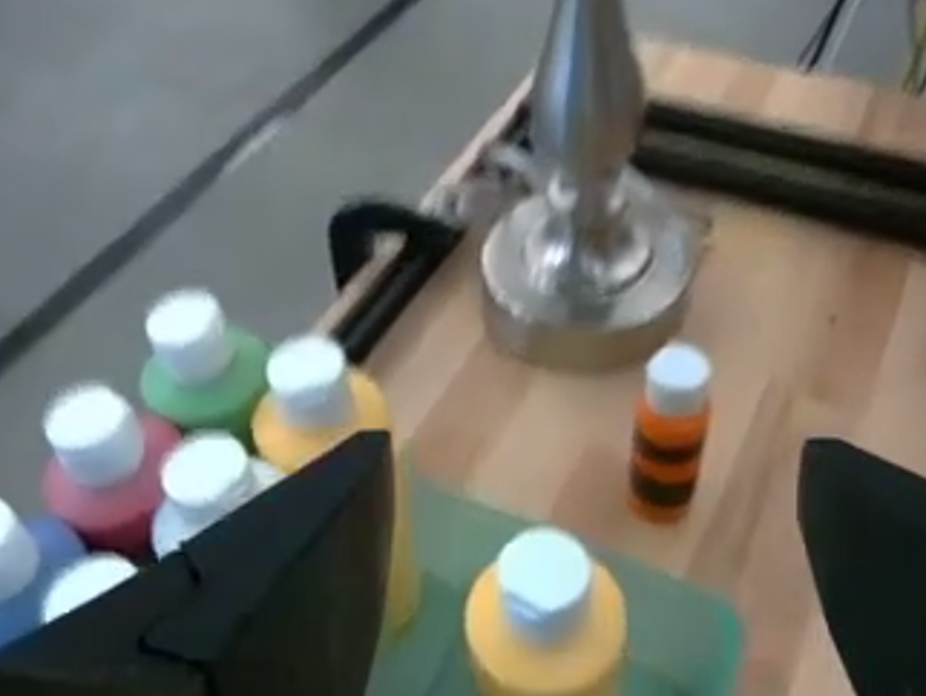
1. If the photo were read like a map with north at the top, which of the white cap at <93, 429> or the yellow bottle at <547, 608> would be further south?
The yellow bottle.
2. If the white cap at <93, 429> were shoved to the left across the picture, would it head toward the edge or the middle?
The edge.
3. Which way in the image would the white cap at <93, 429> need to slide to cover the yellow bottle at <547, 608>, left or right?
Right.
